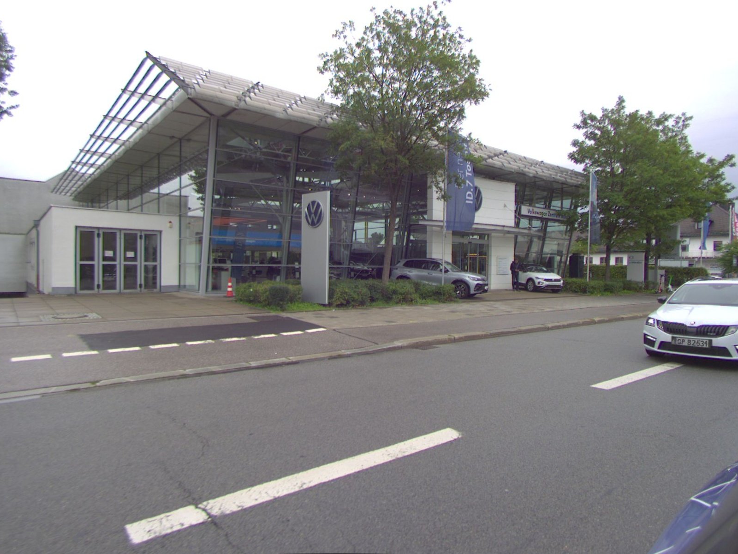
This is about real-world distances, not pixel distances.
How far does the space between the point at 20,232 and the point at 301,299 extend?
1396 inches

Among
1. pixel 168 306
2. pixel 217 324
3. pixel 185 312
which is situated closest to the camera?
pixel 217 324

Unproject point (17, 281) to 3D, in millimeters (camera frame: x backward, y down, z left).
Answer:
(-33518, 349, 27076)

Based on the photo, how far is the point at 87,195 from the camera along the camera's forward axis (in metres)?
36.5

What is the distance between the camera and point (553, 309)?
17.5m

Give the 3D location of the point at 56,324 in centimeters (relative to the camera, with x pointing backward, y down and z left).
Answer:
(-977, 101, 698)

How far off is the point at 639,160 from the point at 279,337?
28854 millimetres

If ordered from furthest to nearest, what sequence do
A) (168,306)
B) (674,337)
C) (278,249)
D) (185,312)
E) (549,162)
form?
(549,162)
(278,249)
(168,306)
(185,312)
(674,337)

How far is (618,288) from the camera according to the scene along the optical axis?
28.4 meters

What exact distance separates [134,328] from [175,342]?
1766 mm

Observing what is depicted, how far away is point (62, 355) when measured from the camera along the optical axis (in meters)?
7.31

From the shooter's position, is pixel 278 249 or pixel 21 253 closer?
pixel 278 249

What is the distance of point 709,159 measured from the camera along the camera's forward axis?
31.5 m

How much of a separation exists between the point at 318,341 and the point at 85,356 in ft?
14.0

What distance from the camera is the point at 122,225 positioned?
18.4 meters

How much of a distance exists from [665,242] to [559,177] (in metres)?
9.38

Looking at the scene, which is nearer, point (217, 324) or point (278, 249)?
point (217, 324)

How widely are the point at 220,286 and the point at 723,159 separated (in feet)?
102

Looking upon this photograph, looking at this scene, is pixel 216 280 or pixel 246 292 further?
pixel 216 280

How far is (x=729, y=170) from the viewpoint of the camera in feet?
97.9

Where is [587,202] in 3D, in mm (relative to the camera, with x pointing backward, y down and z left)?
(-30098, -4528, -13861)

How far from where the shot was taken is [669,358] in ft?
27.8

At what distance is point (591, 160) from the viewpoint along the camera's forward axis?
2908 cm
